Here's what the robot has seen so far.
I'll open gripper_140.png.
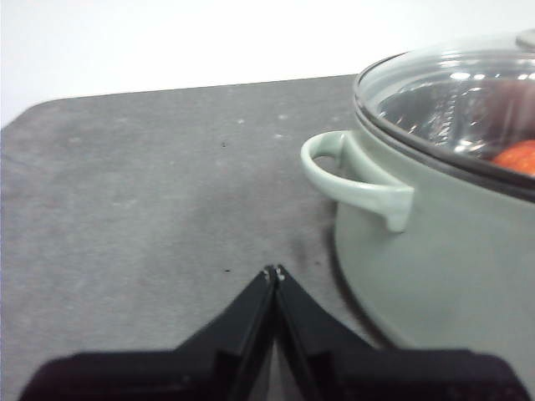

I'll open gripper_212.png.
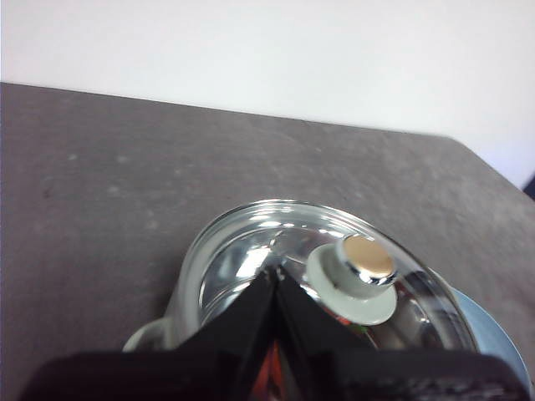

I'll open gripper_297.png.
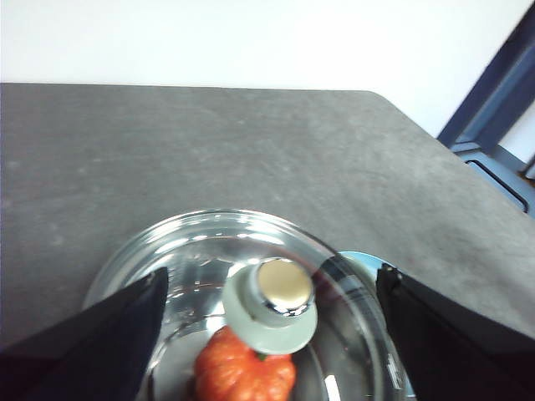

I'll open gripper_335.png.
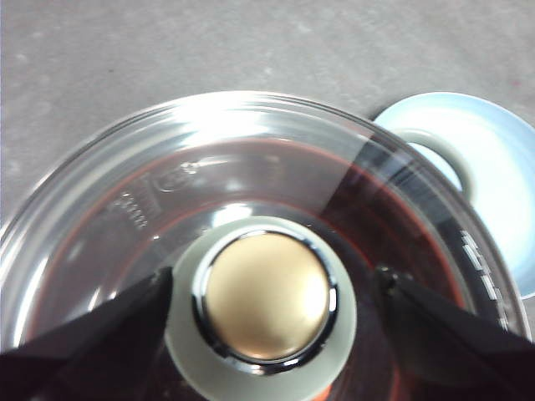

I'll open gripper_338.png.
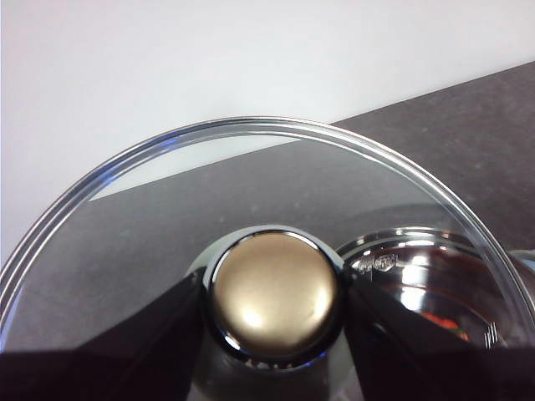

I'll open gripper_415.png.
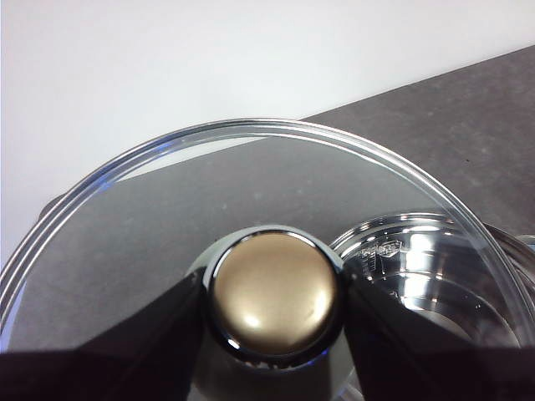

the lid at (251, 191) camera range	28.5 in.
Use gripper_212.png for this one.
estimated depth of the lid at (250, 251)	13.5 in.
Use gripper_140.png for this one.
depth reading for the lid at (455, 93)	11.7 in.
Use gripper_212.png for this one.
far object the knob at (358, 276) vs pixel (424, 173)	Pixel (424, 173).
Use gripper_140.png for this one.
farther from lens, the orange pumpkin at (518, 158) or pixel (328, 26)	Pixel (328, 26).
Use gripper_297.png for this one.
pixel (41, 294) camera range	15.3 in.
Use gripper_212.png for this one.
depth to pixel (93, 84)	26.8 in.
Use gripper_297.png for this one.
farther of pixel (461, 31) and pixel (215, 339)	Pixel (461, 31).
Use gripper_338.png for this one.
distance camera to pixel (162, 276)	25.2 in.
